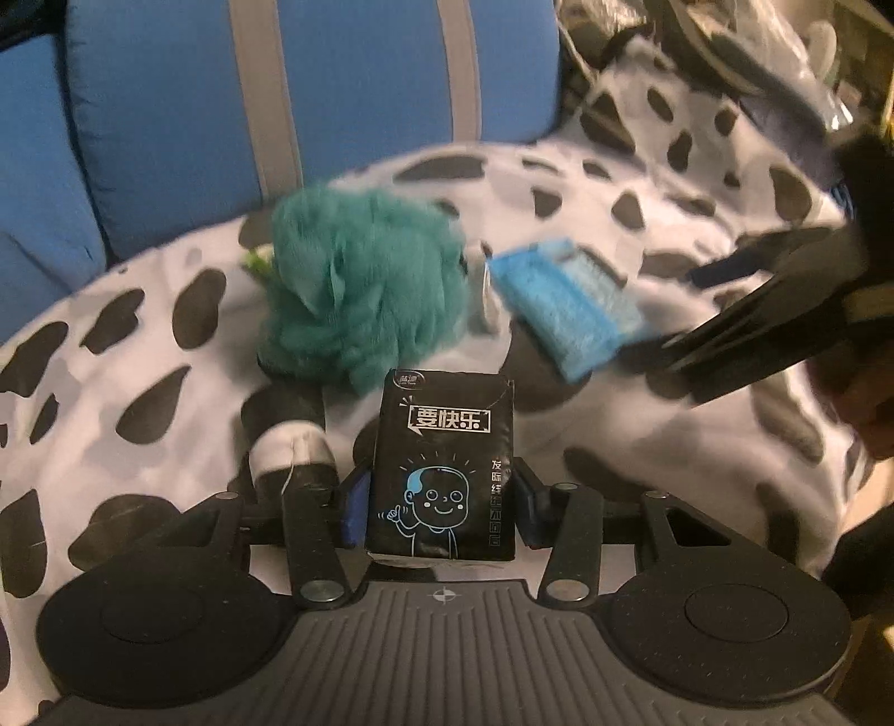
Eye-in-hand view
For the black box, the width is 4.4 centimeters.
